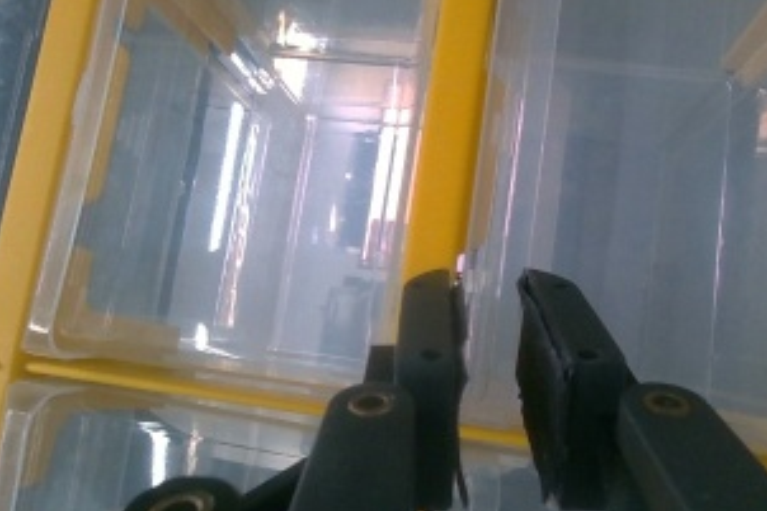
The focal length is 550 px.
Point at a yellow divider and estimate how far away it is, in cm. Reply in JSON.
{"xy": [453, 143], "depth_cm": 9.9}
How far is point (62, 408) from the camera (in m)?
0.103
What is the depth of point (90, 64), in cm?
10.6
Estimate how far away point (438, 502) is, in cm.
7.9
